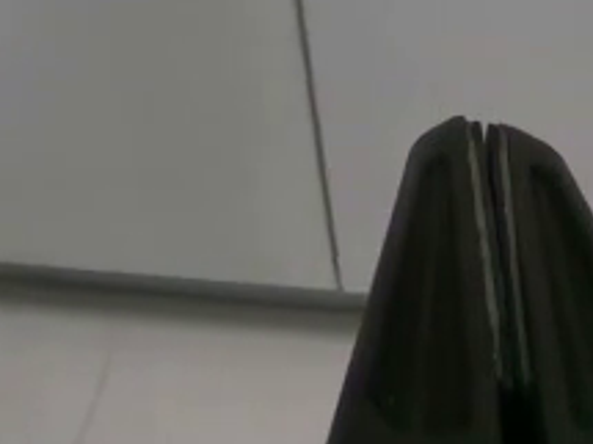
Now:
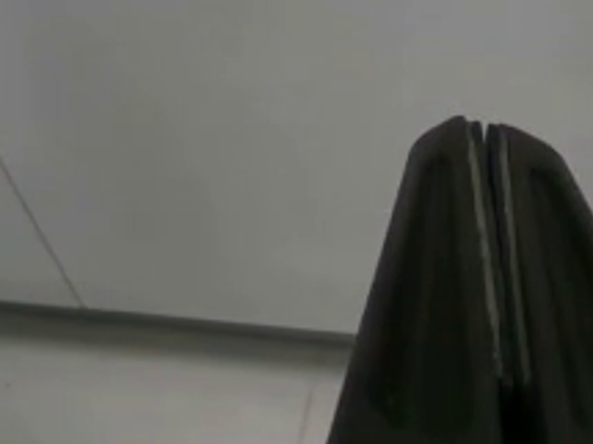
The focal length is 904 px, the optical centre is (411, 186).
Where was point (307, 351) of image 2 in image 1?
[114, 299]
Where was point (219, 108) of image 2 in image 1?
out of view
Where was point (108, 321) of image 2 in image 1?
out of view
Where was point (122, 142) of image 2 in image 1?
out of view
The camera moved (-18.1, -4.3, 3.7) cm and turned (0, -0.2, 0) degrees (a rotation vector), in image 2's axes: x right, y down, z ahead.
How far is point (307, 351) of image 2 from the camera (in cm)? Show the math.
In image 1: (114, 299)
Lens distortion: small
With the camera's turn undone = (114, 299) rotated by (0, 0.2, 0) degrees = (117, 299)
Shift in x = 117 - 307 = -190 px
Pixels from centre = 117 - 411 = -294 px
Depth = (focal length · move right - pixels from centre · move ahead) / shift = (904 · (-18.1) - (-294) · 3.7) / (-190) = (-16362.4 - (-1087.8)) / (-190) = -15274.6 / (-190) = 80.4 cm
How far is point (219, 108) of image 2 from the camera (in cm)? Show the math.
In image 1: out of view, so can't triangulate
Depth ≈ 52.6 cm
